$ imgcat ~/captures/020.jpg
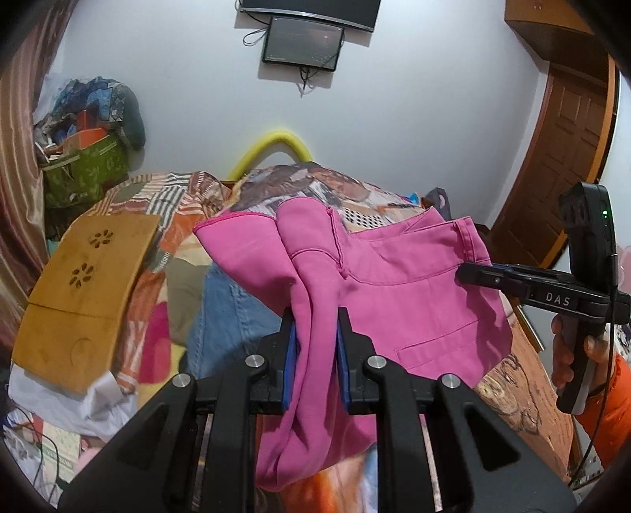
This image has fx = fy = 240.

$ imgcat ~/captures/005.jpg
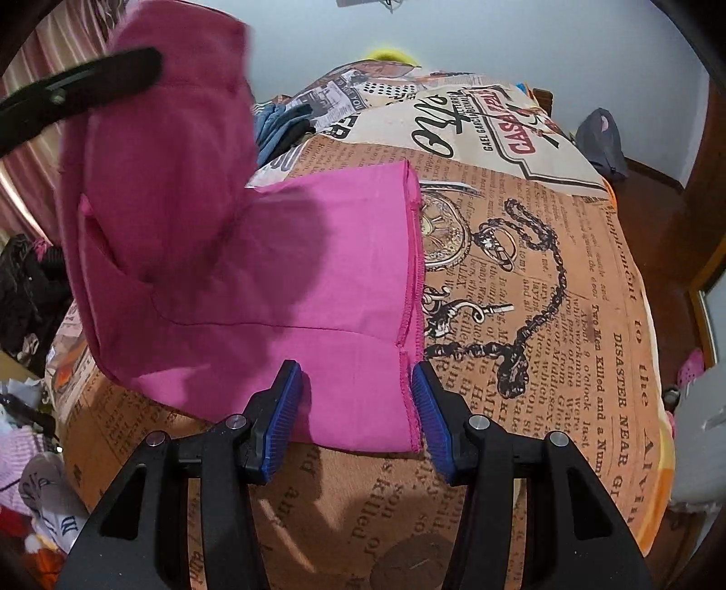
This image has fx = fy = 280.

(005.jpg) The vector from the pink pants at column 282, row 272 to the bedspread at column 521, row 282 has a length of 0.173 m.
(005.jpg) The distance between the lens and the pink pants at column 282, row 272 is 0.162 m.
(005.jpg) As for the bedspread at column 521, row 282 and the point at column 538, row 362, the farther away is the bedspread at column 521, row 282.
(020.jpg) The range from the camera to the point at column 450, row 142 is 1.421 m.
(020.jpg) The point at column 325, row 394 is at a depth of 0.088 m.
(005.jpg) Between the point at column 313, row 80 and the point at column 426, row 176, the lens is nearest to the point at column 426, row 176.
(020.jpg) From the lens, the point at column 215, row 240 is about 0.123 m away.
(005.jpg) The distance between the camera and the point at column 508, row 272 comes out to 0.193 m.
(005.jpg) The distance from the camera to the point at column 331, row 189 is 0.209 m.
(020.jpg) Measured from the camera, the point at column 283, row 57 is 0.909 m away.
